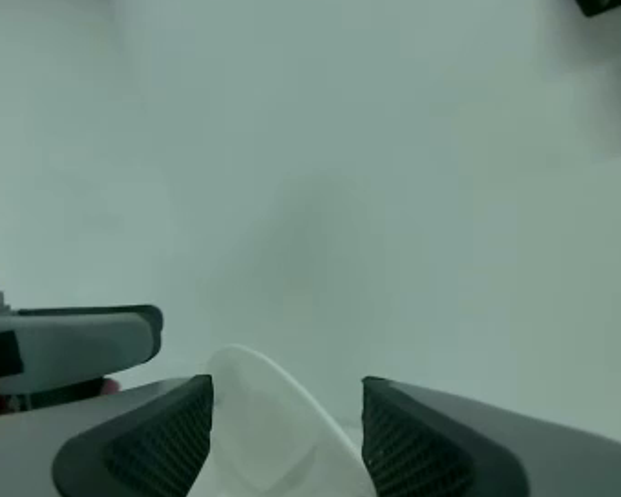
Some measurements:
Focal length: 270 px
Out of the spot at column 481, row 158 and the spot at column 63, row 145, which is closer in?
spot at column 481, row 158
Which is further off, the spot at column 199, row 79 or the spot at column 161, row 137?
spot at column 161, row 137
What's the depth of the spot at column 439, row 63 in this frame, in cm? Round it. Just the number.
28
How far away from the viewer does the spot at column 61, row 15 sit, in cm? Round it. Just the number.
62
Can you measure the spot at column 199, row 79 to the spot at column 439, row 63, in cm? Round it. Just the number.
55
Tell me how far into the scene the spot at column 254, row 282 sits, measured from the camera. Use cm. Round it. Just the number.
73
What is the true 3D distance from the spot at column 161, row 137 to the spot at column 61, row 15, in cm? Round it. Just the number.
77
how far is the spot at column 63, row 145 from the spot at column 481, row 158 in real life
Use cm. Round it. Just the number.
108
